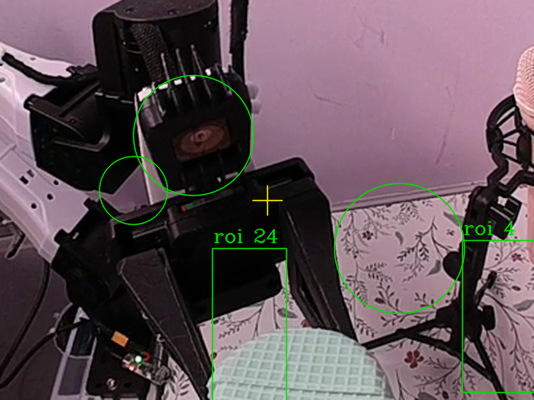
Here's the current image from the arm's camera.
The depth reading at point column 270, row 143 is 608 millimetres.
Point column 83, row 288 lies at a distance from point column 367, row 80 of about 413 millimetres.
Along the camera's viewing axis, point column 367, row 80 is 551 millimetres out.
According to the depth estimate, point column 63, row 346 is 477 millimetres from the camera.
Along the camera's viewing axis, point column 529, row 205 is 330 millimetres out.
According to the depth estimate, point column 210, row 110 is 139 millimetres from the camera.
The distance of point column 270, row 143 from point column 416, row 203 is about 212 millimetres.
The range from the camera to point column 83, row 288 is 394 millimetres.
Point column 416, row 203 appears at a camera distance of 564 millimetres.
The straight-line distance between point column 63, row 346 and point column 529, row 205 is 512 millimetres.
